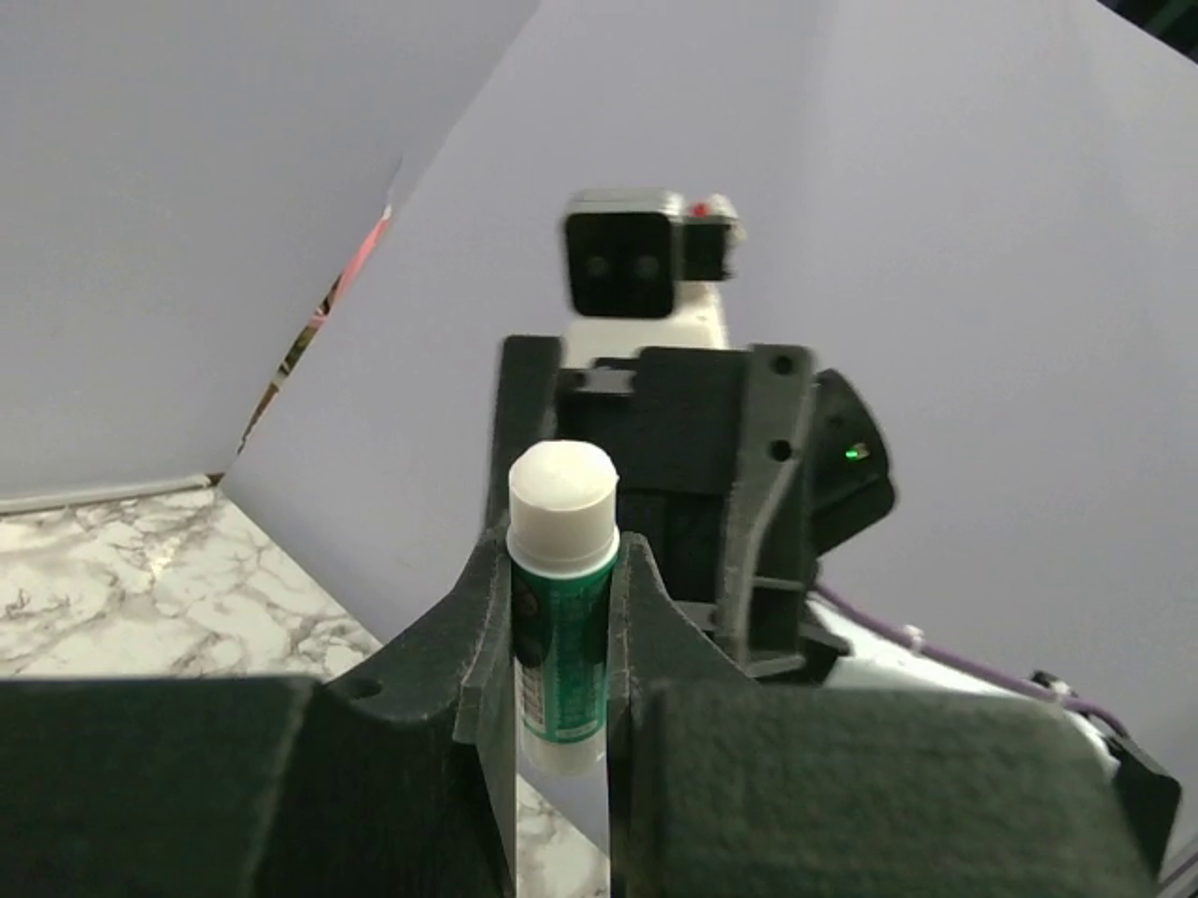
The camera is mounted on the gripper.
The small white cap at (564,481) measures 0.017 meters across.
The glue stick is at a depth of 0.117 meters.
